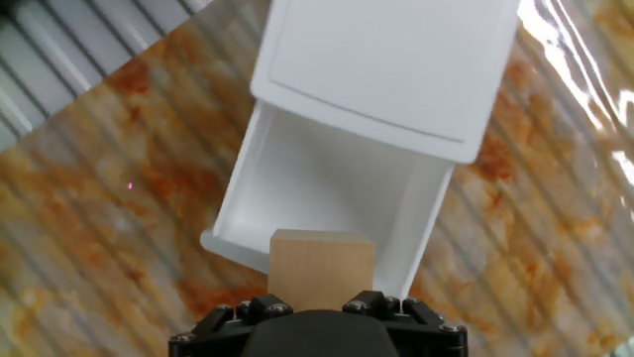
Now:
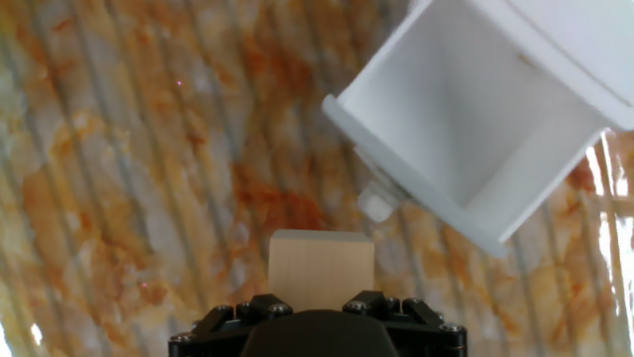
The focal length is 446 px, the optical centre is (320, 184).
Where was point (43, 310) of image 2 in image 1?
out of view
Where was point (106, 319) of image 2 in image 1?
out of view
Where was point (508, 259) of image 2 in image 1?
[457, 266]
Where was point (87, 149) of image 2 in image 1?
[45, 321]
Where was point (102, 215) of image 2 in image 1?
out of view
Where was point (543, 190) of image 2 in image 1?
[419, 238]
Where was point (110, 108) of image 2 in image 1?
[50, 278]
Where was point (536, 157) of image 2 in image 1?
[415, 197]
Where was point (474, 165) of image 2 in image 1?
[373, 216]
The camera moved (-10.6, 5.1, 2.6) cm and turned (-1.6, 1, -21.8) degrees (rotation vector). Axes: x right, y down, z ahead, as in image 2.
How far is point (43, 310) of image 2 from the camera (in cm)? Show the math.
Match in image 1: out of view, so can't triangulate
Depth ≈ 50.5 cm
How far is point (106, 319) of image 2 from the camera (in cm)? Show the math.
Match in image 1: out of view, so can't triangulate
Depth ≈ 50.9 cm
